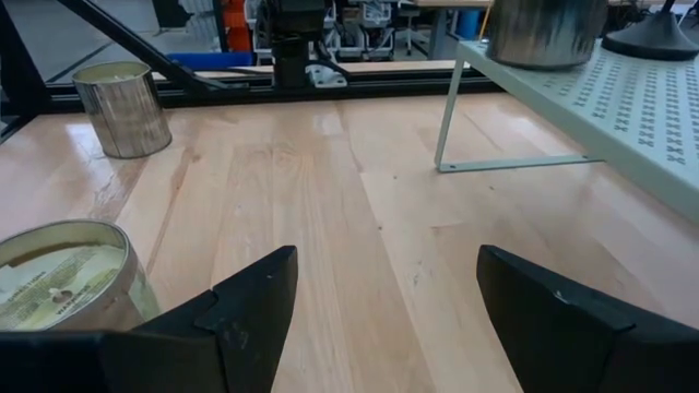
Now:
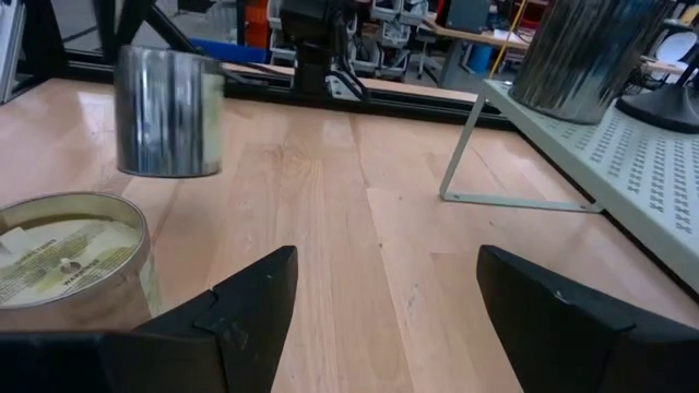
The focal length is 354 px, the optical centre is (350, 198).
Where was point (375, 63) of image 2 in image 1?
[361, 47]
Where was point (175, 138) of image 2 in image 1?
moved
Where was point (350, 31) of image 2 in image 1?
[329, 18]
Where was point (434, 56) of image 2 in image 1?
[420, 29]
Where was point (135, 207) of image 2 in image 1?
[118, 228]
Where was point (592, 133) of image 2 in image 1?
[576, 78]
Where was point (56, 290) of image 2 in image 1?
[49, 320]
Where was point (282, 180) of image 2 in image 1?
[274, 179]
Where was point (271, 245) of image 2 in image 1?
[269, 245]
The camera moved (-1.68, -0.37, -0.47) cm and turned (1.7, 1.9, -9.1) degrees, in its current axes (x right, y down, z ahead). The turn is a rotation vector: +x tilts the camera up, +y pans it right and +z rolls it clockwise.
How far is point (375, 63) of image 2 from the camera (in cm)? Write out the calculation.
In image 1: (361, 47)
Lens distortion: small
Without the rotation = (361, 47) rotated by (-1.7, -1.9, 9.1) degrees = (372, 62)
Parallax in x = 372 - 375 = -3 px, too small to triangulate
Depth ~ 204.2 cm
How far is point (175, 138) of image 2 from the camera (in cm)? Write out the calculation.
In image 1: it moved, so can't triangulate
Depth ~ 25.5 cm
